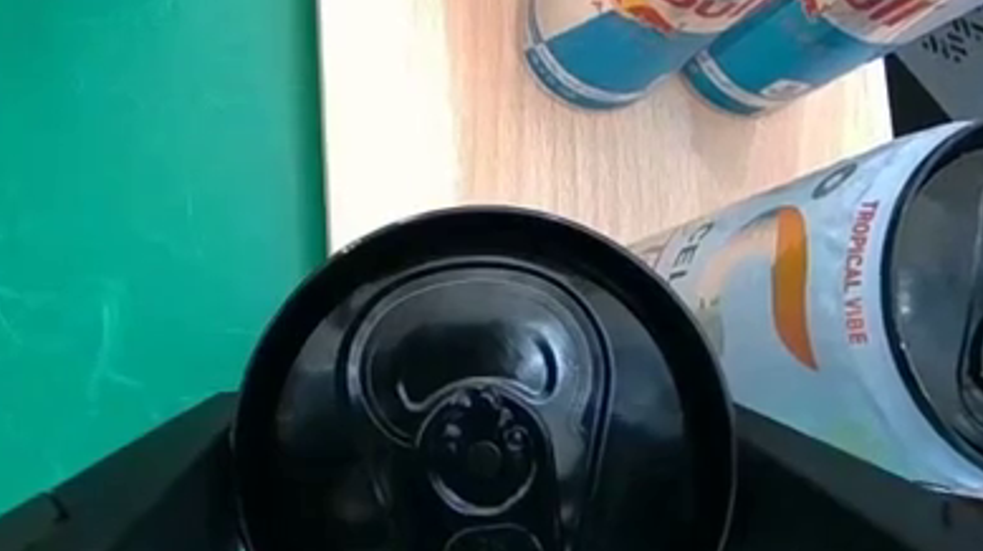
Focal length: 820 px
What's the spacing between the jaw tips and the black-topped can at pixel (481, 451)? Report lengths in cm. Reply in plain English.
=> Roughly 1.8 cm.
